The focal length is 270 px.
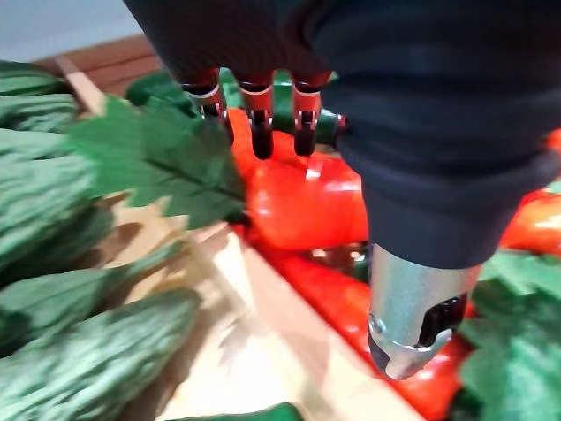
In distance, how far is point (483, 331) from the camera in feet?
0.321

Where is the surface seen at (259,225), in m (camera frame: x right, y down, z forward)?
(-0.011, 0.008, 0.142)

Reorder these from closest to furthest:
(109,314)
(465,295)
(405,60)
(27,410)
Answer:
(405,60)
(465,295)
(27,410)
(109,314)

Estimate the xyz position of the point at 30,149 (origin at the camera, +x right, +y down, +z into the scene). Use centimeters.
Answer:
(-13.5, -3.3, 14.9)

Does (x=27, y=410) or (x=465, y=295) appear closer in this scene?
(x=465, y=295)

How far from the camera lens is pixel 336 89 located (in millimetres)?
57

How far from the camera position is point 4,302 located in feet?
0.448

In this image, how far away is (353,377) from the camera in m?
0.086

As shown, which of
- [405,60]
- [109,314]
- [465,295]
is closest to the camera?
[405,60]

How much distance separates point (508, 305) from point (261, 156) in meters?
0.126

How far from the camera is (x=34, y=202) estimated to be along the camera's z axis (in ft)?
0.434

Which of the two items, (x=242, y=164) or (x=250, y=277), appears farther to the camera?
(x=242, y=164)

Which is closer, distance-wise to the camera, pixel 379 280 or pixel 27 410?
pixel 379 280

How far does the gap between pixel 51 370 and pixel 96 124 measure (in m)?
0.102

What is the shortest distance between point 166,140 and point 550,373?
0.168 m

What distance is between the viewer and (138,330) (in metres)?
0.126

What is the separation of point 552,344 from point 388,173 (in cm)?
9.9

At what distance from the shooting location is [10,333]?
0.120 meters

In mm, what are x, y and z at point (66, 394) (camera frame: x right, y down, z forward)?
(-85, 73, 105)

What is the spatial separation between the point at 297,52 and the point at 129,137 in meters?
0.082

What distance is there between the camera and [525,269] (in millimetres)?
111

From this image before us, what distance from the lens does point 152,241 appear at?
8.08 inches

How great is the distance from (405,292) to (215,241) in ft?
0.301
